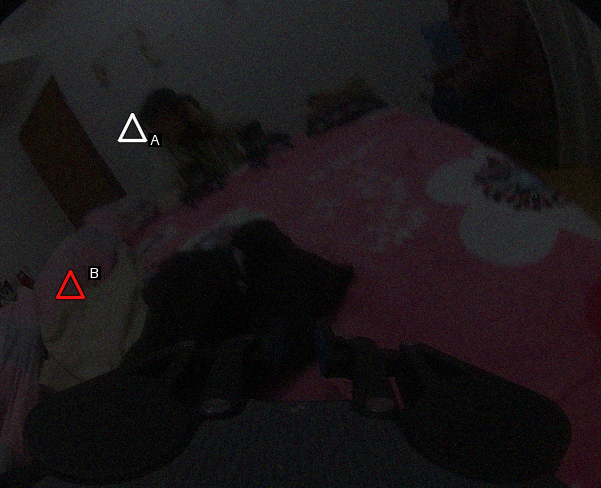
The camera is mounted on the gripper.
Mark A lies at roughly 1537 mm from the camera.
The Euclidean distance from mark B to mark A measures 1454 mm.
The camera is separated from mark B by 588 mm.
